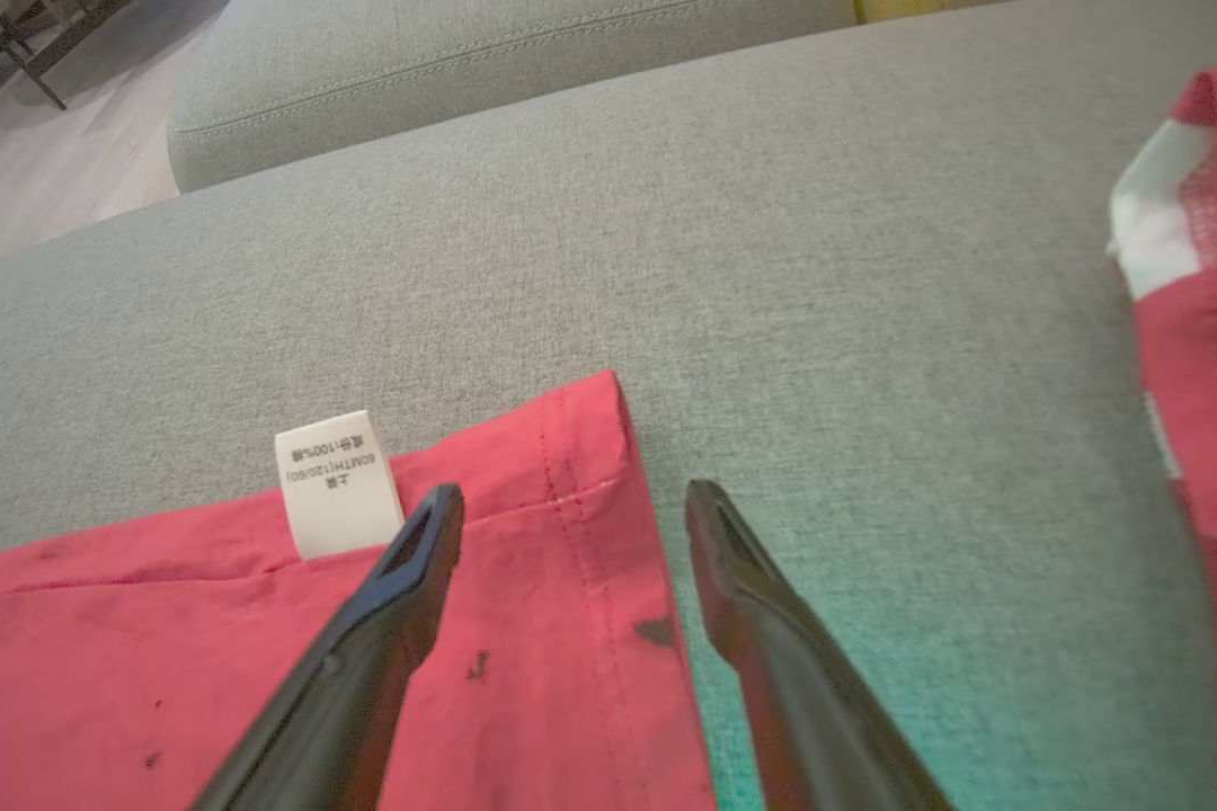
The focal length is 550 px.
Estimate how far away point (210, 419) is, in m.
0.196
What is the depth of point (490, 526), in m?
0.131
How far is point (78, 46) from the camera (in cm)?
186.3
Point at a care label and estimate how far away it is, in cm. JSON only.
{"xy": [335, 481], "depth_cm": 14.4}
